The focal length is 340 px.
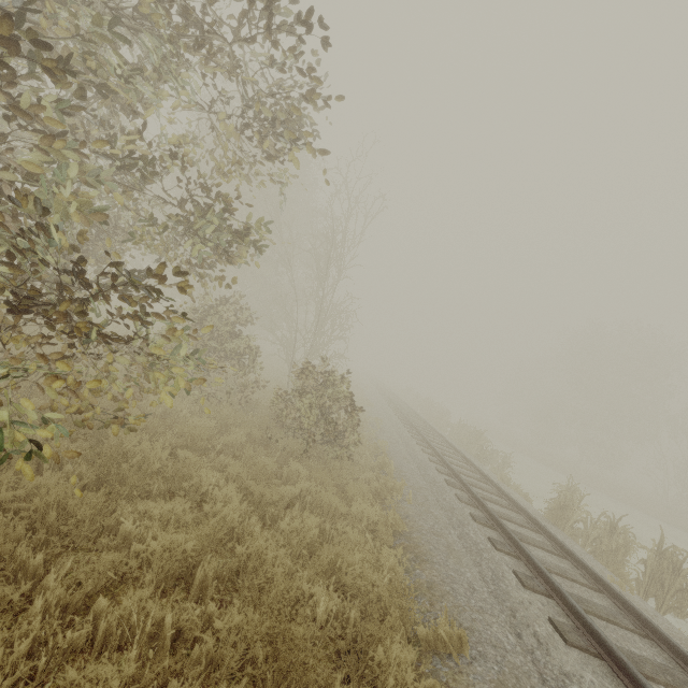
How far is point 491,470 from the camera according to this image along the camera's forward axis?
15359 mm

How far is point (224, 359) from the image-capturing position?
10.5 m

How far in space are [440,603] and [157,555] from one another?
3.46m

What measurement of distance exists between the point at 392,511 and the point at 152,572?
4117mm

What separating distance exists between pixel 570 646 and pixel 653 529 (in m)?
25.0

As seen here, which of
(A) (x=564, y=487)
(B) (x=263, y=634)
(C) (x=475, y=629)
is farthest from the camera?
(A) (x=564, y=487)

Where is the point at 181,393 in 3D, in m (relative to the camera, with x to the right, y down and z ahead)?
(-4.39, 1.35, 9.27)

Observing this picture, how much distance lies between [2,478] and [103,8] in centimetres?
522

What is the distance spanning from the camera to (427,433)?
669 inches

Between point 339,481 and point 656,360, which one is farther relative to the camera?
point 656,360

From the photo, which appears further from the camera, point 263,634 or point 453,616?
point 453,616

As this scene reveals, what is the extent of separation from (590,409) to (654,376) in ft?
39.3

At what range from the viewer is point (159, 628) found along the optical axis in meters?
3.00

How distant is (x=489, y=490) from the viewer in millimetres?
10156

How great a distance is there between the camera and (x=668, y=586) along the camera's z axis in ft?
27.2

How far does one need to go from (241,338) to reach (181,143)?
6.01 meters

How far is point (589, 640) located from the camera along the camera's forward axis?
434 centimetres

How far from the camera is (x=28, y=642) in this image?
7.39 ft

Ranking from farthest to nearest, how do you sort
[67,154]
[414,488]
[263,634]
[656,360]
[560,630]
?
[656,360]
[414,488]
[560,630]
[67,154]
[263,634]

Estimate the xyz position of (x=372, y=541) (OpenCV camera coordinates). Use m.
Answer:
(0.47, 3.27, 5.70)

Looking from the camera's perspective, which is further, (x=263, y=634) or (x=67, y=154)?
(x=67, y=154)
